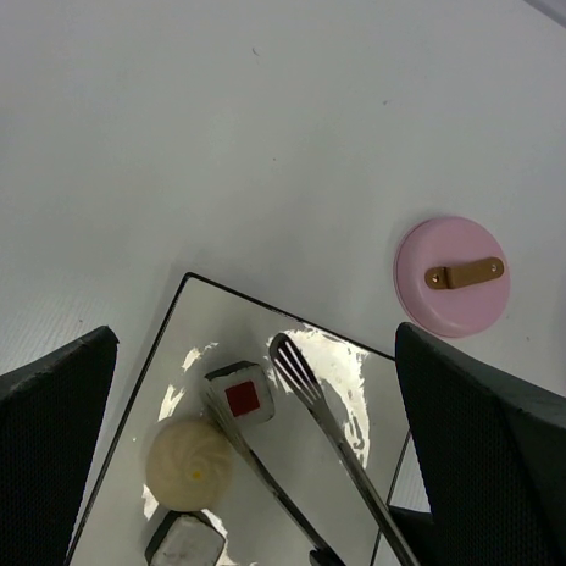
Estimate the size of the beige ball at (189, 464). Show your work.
Physical size ≈ 5.7 cm
Edges: (189, 420), (189, 510)
Size in pixels = 510 - 420 = 90 px
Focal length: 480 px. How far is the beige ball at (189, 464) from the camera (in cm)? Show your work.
Distance = focal length · physical size / size in pixels = 480 · 5.7 / 90 = 30.4 cm
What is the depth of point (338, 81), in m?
0.436
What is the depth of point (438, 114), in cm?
46.1
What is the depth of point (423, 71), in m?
0.465
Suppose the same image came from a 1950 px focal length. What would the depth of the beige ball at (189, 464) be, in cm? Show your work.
Distance = focal length · physical size / size in pixels = 1950 · 5.7 / 90 = 123.5 cm
